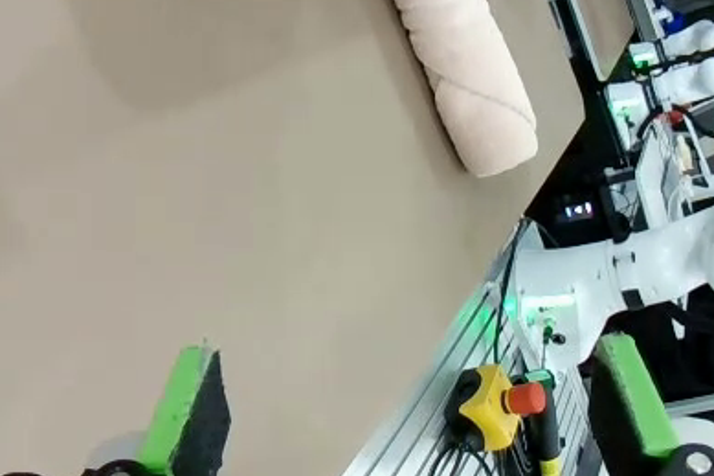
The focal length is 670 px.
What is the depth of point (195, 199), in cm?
31.8
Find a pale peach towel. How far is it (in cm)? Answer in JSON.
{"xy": [483, 107], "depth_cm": 55.2}
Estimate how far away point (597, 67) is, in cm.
193.7
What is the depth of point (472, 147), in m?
0.567
